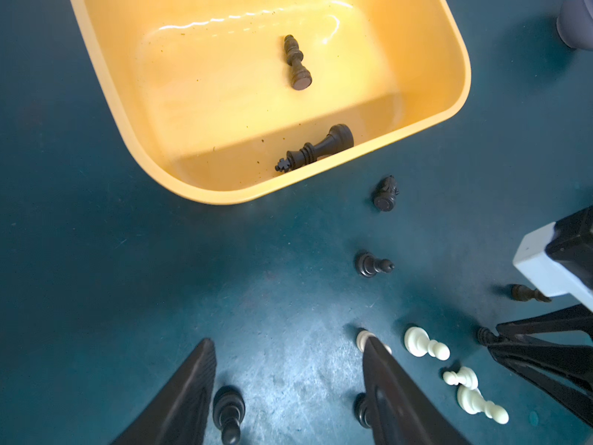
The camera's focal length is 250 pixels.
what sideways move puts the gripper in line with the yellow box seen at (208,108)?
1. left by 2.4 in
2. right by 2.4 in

1. left by 2.4 in

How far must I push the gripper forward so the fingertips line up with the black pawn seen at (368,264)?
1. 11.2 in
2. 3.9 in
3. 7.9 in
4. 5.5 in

2. 3.9 in

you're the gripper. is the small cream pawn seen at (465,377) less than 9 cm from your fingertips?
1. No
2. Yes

1. No

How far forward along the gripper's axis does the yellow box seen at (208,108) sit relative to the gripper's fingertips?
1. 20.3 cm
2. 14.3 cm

2. 14.3 cm

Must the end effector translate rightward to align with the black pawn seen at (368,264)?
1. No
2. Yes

2. Yes

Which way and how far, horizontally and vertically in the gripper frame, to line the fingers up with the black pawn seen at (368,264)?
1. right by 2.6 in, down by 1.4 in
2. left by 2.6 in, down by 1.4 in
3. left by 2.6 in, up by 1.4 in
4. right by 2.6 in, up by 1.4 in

1. right by 2.6 in, down by 1.4 in

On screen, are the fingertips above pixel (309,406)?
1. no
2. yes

2. yes

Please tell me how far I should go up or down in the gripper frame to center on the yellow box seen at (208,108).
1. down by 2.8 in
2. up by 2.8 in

2. up by 2.8 in

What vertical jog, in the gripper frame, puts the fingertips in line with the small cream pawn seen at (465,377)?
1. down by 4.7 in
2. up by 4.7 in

1. down by 4.7 in

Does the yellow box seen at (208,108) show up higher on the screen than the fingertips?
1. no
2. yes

2. yes

